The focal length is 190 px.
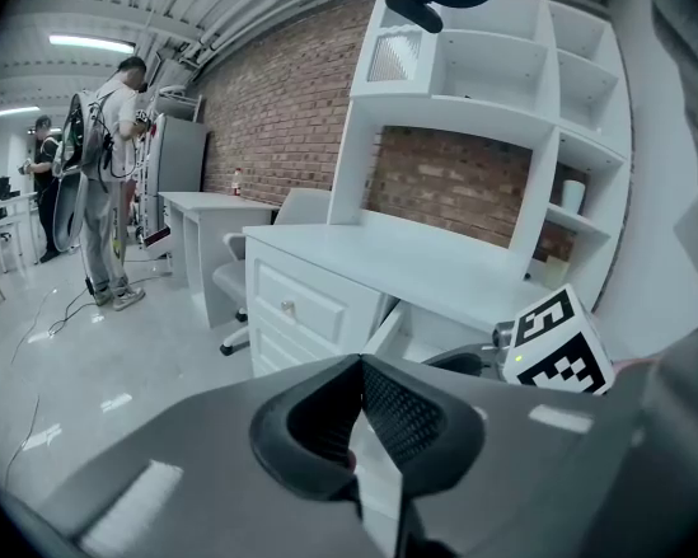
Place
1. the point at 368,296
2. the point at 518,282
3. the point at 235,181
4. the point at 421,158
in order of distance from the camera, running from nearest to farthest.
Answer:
the point at 368,296, the point at 518,282, the point at 421,158, the point at 235,181

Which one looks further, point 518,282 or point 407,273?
point 518,282

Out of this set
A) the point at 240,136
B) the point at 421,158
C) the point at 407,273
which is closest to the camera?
the point at 407,273

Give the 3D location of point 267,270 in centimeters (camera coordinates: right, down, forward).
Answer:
(-19.8, -2.0, 45.2)

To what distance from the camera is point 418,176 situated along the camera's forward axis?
0.794 m

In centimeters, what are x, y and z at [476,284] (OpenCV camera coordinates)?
(28.5, 1.5, 38.1)

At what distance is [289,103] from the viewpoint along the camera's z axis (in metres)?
1.024

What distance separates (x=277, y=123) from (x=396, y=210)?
3.676 ft

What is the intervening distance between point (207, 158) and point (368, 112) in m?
2.141

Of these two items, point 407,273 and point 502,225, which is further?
point 502,225

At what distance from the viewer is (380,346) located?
24.1 cm

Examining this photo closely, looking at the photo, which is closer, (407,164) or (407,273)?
(407,273)

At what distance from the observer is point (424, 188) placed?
2.626 ft

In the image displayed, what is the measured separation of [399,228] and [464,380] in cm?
82.7

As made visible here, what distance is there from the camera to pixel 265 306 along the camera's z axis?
0.492 metres

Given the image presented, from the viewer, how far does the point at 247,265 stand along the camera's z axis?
490 millimetres

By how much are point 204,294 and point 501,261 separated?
1.476m

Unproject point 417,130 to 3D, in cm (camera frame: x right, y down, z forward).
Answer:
(32.1, -70.8, 72.6)

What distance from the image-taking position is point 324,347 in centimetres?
41.2

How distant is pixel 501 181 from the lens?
0.618 m

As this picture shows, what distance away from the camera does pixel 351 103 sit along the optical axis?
0.560 m

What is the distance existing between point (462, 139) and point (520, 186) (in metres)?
0.334

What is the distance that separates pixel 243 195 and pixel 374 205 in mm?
1226
